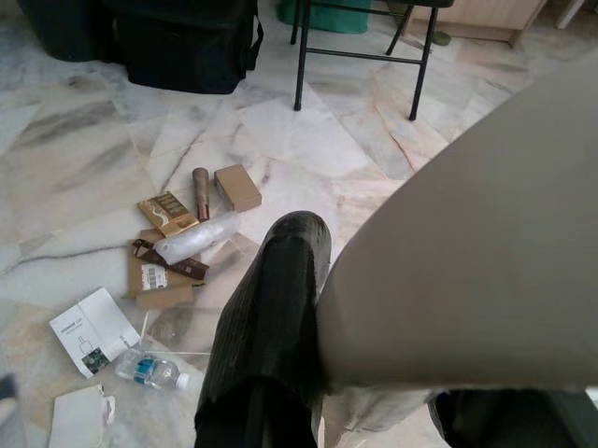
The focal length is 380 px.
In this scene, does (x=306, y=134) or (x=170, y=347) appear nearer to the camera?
(x=170, y=347)

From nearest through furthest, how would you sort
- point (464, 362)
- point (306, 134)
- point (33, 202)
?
point (464, 362)
point (33, 202)
point (306, 134)

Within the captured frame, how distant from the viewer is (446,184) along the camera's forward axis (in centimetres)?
7.0

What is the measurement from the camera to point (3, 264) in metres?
0.79

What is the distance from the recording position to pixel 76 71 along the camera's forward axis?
115.8cm

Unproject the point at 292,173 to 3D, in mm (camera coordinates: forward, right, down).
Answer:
(1058, -21, -134)

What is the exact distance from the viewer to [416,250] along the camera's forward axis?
7.0 cm

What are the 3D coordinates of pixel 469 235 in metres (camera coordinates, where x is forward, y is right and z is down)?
(0.062, 0.028, 0.002)

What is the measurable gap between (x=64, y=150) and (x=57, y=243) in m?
0.28

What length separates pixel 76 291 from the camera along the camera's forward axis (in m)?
0.78

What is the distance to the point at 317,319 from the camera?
0.246 ft

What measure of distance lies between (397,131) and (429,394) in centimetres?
123.9

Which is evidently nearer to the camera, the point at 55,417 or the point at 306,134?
the point at 55,417

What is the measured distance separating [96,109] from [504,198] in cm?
123.0

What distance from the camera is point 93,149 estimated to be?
39.20 inches

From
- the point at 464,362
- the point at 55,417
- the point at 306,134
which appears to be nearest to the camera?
the point at 464,362

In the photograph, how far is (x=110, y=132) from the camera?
1039 millimetres

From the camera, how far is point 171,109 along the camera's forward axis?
1129 millimetres

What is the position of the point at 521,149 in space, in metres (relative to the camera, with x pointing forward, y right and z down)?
(0.062, 0.036, -0.012)

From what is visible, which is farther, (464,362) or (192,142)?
(192,142)

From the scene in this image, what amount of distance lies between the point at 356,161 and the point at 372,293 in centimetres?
108.0

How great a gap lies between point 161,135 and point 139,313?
1.714 feet

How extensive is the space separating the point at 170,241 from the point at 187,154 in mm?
324
